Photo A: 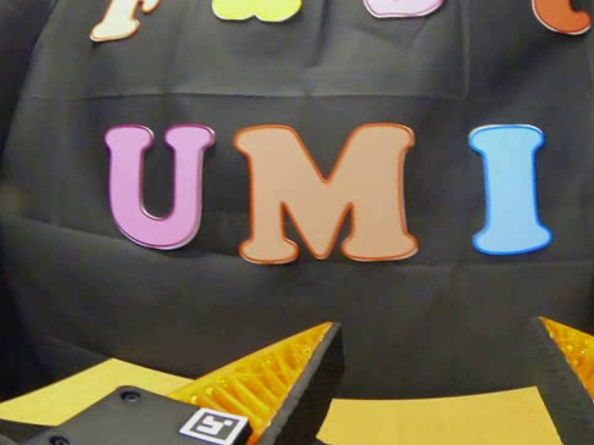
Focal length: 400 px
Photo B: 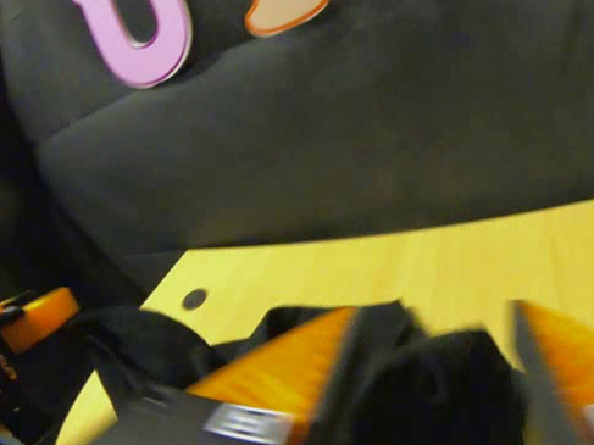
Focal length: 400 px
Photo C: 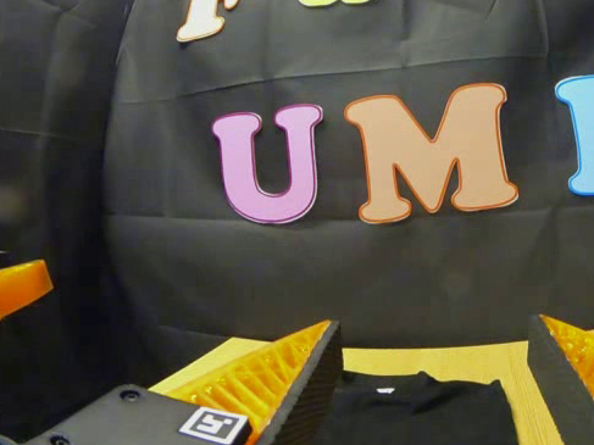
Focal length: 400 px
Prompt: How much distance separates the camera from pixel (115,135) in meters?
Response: Maybe 1.136 m.

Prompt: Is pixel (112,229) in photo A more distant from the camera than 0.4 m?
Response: Yep.

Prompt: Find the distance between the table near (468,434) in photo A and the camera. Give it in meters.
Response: The depth is 0.575 m.

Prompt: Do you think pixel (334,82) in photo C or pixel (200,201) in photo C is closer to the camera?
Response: Should be pixel (334,82) in photo C.

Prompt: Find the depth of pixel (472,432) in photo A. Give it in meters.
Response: 0.578 m, roughly.

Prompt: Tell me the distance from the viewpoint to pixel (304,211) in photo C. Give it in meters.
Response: Roughly 0.930 m.

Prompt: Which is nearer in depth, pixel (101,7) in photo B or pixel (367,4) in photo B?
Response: It's pixel (367,4) in photo B.

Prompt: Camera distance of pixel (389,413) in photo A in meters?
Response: It's roughly 0.703 m from the lens.

